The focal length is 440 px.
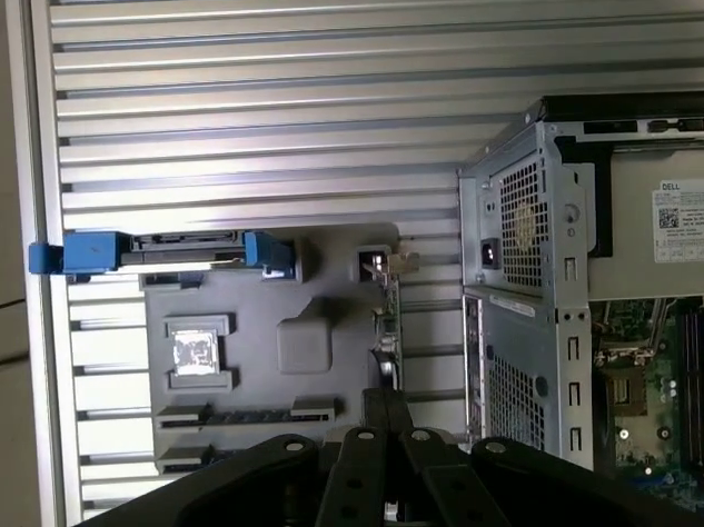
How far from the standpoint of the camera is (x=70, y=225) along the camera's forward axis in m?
0.377

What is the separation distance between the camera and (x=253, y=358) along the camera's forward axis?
371 mm

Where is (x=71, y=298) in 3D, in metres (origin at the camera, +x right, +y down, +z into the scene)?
(-0.243, 0.030, 0.378)

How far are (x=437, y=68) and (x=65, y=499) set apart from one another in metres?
0.502

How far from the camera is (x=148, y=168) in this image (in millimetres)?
376

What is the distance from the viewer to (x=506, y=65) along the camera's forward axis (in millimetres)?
374

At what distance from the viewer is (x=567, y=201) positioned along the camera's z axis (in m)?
0.208

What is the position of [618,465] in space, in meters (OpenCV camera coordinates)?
(0.228, 0.173, 0.370)

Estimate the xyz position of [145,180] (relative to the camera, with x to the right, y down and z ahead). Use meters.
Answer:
(-0.178, -0.071, 0.376)

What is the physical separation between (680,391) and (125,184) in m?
0.506

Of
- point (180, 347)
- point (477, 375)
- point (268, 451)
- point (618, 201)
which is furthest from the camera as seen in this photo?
point (180, 347)

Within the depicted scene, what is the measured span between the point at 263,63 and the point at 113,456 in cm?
36.5

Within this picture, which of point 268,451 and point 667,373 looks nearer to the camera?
point 268,451

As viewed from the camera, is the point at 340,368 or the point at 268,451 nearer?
the point at 268,451

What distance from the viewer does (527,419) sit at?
0.246 m

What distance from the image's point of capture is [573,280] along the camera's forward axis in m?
0.208

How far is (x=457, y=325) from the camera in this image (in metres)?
0.379

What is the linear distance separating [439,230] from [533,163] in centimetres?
12.8

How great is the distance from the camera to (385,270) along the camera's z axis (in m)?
0.294

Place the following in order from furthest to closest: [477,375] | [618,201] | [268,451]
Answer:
1. [477,375]
2. [618,201]
3. [268,451]

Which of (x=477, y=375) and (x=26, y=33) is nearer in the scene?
(x=477, y=375)

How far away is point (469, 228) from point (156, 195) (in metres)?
0.268

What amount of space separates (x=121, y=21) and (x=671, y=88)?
473 millimetres
